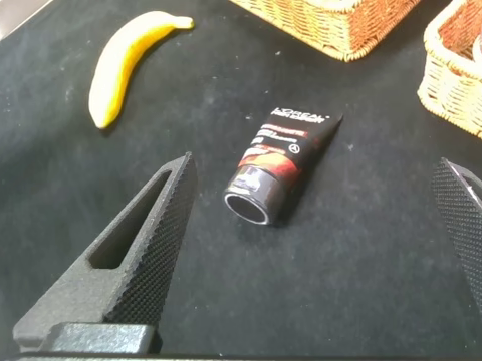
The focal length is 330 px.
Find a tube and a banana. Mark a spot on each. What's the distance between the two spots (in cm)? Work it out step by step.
Tube: pixel (293, 135), depth ≈ 29.3 cm
Banana: pixel (146, 29), depth ≈ 42.9 cm
Offset in the image plane ≈ 25.3 cm
Depth offset = 42.9 − 29.3 = 13.6 cm
Distance = √(offset in the image plane² + depth offset²) = √(25.3² + 13.6²) = 28.7 cm
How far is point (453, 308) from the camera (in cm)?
22.6
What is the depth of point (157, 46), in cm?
44.6
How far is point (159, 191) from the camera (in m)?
0.105
